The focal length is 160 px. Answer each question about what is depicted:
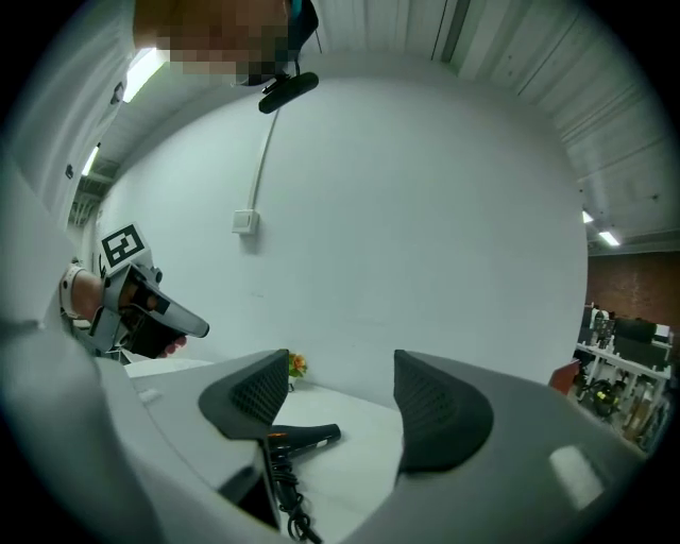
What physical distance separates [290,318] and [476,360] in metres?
0.733

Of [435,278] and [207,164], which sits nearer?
[435,278]

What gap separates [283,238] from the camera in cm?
54.7

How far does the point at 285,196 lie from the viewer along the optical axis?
54.7cm

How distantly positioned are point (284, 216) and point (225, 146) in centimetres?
57.5

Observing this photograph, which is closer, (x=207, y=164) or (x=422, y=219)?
(x=422, y=219)

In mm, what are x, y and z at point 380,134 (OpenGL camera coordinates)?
(157, 528, -502)

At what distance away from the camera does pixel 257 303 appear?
56.0 centimetres

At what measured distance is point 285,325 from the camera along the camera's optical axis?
54.9 centimetres

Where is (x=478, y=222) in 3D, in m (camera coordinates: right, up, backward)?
(0.502, 0.176, -0.465)

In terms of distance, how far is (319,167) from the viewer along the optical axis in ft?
1.742

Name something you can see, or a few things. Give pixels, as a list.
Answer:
- hair dryer (303,436)

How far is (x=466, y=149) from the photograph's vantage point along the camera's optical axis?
46.0 centimetres

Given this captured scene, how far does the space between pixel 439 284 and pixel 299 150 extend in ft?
2.363

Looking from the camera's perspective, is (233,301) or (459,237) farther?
(233,301)

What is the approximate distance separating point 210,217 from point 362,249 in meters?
0.677

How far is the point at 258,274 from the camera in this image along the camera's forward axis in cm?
55.9

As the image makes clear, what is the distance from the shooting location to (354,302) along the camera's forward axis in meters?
0.521
